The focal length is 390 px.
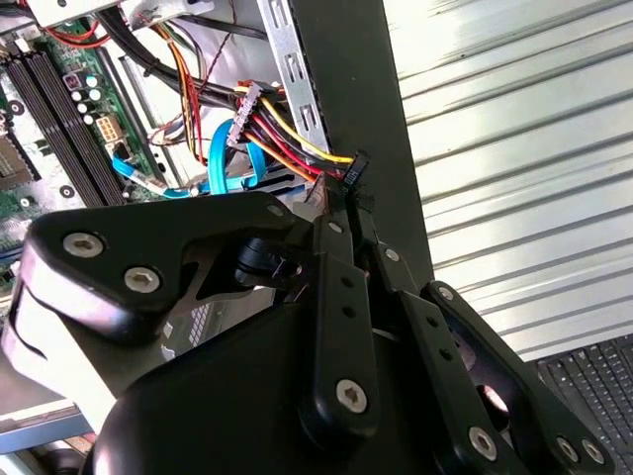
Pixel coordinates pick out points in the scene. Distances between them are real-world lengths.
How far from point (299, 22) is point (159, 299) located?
0.13 meters

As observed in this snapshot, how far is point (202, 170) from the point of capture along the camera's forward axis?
0.36 metres

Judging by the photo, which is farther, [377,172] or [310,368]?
[377,172]

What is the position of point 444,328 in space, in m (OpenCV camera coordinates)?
(0.032, 0.023, 0.095)

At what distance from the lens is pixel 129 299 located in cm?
6.6

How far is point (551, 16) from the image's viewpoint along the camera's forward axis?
0.32 m

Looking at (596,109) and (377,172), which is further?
(596,109)

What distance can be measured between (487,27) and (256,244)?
1.047 feet

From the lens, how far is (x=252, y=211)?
0.351ft

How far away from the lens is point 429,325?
0.09 metres

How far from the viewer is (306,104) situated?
17.7 centimetres

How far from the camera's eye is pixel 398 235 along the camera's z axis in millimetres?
204

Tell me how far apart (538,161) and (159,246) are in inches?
15.50

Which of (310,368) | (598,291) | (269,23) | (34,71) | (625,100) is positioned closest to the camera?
(310,368)

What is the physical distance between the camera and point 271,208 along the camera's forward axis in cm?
11.4

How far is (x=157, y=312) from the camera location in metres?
0.07

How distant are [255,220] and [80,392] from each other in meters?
0.06

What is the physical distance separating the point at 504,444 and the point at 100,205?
0.37 metres

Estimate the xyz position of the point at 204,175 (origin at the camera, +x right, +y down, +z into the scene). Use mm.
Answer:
(-102, -55, 361)

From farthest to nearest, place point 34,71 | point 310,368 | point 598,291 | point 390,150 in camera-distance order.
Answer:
point 598,291
point 34,71
point 390,150
point 310,368

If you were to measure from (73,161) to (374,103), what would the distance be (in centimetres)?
28.1

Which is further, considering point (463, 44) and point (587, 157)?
point (587, 157)

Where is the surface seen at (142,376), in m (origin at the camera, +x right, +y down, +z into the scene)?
(-0.027, 0.022, 0.061)
